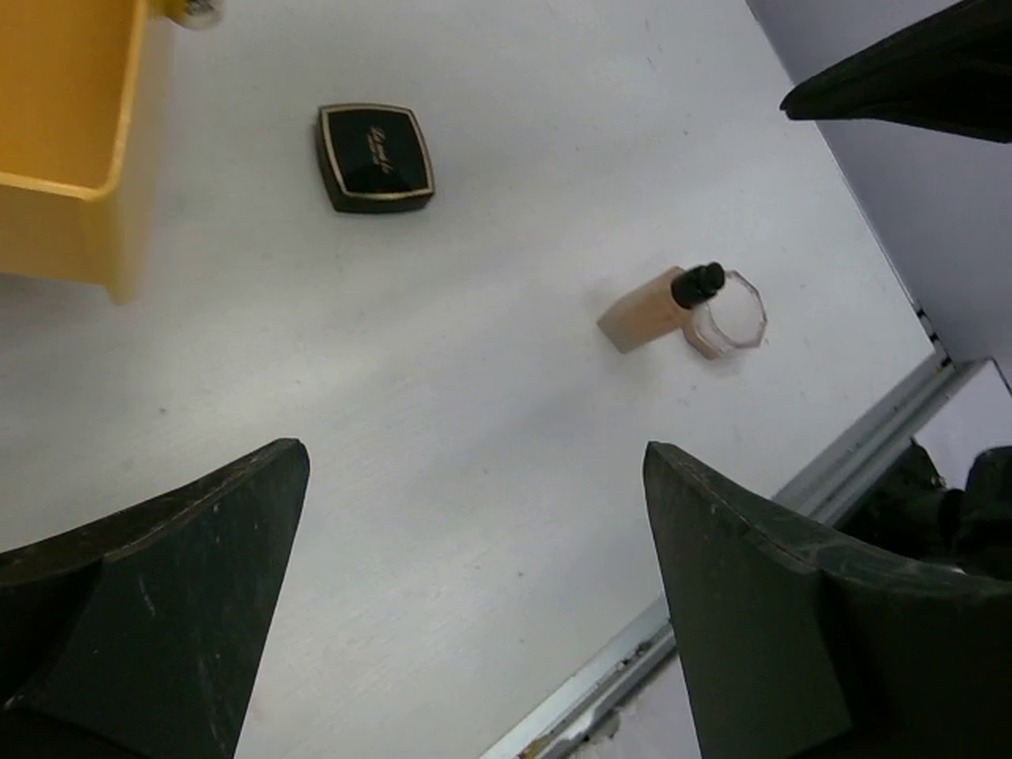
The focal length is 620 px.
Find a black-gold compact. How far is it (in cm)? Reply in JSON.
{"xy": [370, 146], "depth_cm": 38.1}
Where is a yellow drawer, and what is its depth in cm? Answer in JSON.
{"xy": [83, 62], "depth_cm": 33.4}
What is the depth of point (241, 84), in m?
0.375
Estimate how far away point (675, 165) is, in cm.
53.1
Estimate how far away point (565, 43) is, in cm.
50.9
